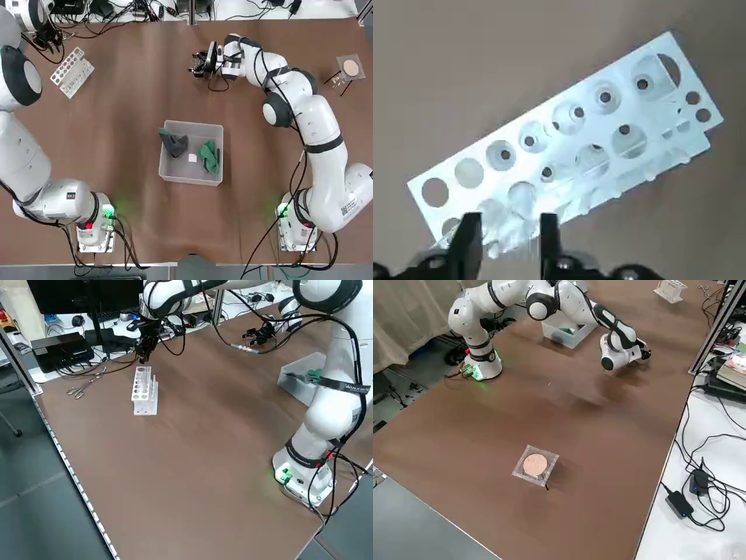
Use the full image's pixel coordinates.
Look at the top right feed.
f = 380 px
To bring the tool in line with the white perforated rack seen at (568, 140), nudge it right.
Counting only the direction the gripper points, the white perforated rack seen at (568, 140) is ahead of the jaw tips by 11 cm.
